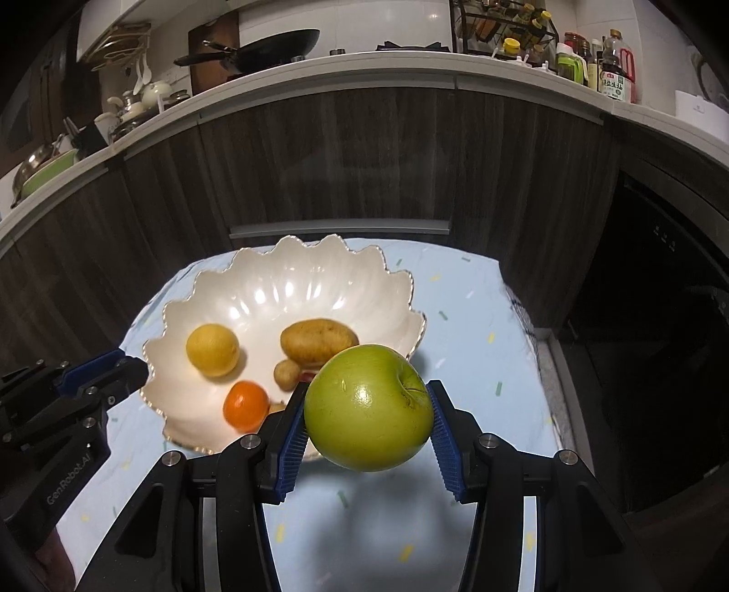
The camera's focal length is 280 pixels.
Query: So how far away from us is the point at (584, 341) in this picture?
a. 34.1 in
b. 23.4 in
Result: b. 23.4 in
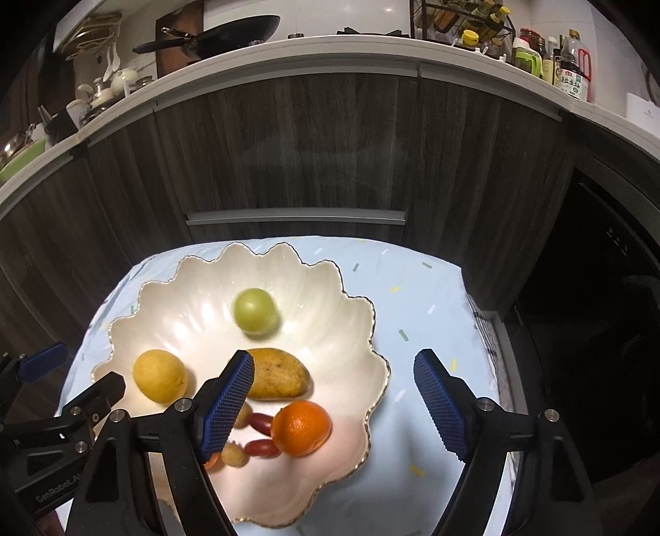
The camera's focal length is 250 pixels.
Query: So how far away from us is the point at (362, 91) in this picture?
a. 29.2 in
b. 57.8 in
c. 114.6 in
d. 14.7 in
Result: d. 14.7 in
